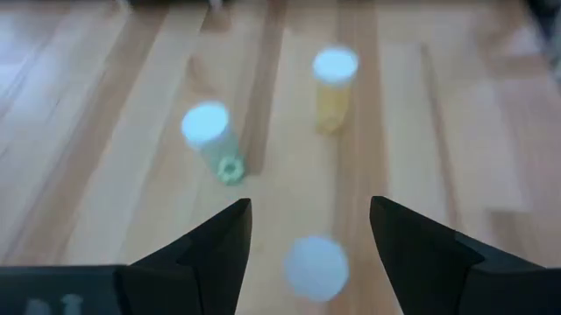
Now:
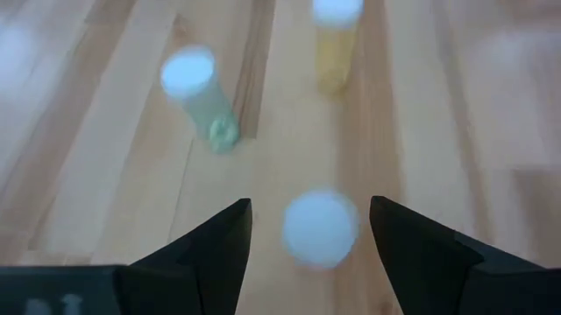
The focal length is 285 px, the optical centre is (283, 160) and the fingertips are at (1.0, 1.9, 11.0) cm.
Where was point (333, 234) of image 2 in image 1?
[327, 272]
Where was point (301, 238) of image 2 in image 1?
[299, 274]
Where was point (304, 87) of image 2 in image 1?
[305, 128]
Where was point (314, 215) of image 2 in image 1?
[311, 256]
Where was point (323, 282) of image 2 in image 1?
[319, 311]
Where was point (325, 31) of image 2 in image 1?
[324, 85]
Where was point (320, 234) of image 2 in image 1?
[315, 273]
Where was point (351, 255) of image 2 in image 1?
[344, 292]
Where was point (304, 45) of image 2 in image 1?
[306, 89]
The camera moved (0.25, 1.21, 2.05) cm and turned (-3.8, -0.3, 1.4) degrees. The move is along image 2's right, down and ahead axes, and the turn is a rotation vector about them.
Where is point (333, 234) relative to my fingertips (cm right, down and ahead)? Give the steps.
In image 1: (327, 272)
Lens distortion: small
Corrected for the turn = (327, 272) rotated by (3.8, 0.3, -1.4) degrees = (330, 250)
Disparity in y = 250 − 234 = 16 px
Pixels from centre = 250 − 160 = 90 px
Depth = (focal length × move down − pixels from centre × move ahead) ÷ disparity = (285 × 1.21 − 90 × 2.05) ÷ 16 = (344.85 − 184.5) ÷ 16 = 160.35 ÷ 16 = 10.0 cm
Right of the camera = (x − centre x) × depth ÷ focal length = (333 − 283) × 10.0 ÷ 285 = 1.8 cm
Down from the camera = (y − centre y) × depth ÷ focal length = (234 − 160) × 10.0 ÷ 285 = 2.6 cm
From the fingertips = (right, down, depth) − fingertips = (1.8, 2.6, 10.0) − (1.0, 1.9, 11.0) = (0.8, 0.7, -1.0) cm
Between the fingers? yes
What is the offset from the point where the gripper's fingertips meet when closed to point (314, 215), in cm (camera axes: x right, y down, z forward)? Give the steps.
In image 1: (311, 256)
Lens distortion: small
Corrected for the turn = (311, 256) rotated by (3.8, 0.3, -1.4) degrees = (314, 235)
Disparity in y = 235 − 215 = 20 px
Pixels from centre = 235 − 160 = 75 px
Depth = (focal length × move down − pixels from centre × move ahead) ÷ disparity = (285 × 1.21 − 75 × 2.05) ÷ 20 = (344.85 − 153.75) ÷ 20 = 191.1 ÷ 20 = 9.6 cm
Right of the camera = (x − centre x) × depth ÷ focal length = (314 − 283) × 9.6 ÷ 285 = 1.0 cm
Down from the camera = (y − centre y) × depth ÷ focal length = (215 − 160) × 9.6 ÷ 285 = 1.9 cm
From the fingertips = (right, down, depth) − fingertips = (1.0, 1.9, 9.6) − (1.0, 1.9, 11.0) = (0.0, 0.0, -1.4) cm
Between the fingers? yes
